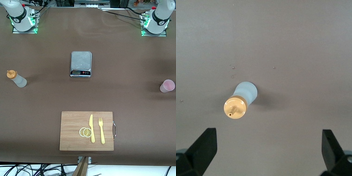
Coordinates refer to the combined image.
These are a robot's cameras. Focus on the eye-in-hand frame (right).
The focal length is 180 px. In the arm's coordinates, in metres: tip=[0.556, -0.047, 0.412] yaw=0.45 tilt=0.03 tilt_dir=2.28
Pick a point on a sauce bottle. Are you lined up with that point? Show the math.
Sauce bottle: pixel (240, 101)
Where the gripper would land: (279, 75)
Error right in the image ≈ -0.090 m
Error up in the image ≈ -0.041 m
Image right, in the arm's axes = (cos(yaw), sin(yaw)) = (cos(0.45), sin(0.45)) = (0.900, 0.435)
Image up, in the arm's axes = (-sin(yaw), cos(yaw)) = (-0.435, 0.900)
Move = error right × image right + error up × image up = -0.090 × (0.900, 0.435) + (-0.041) × (-0.435, 0.900) = (-0.063, -0.076) m
Goal = tip + move = (0.556, -0.047) + (-0.063, -0.076) = (0.493, -0.123) m
Length of the move = √((-0.063)² + (-0.076)²) = 0.099 m
Lined up (within 0.02 m)? 0.099 ≥ 0.02, so no
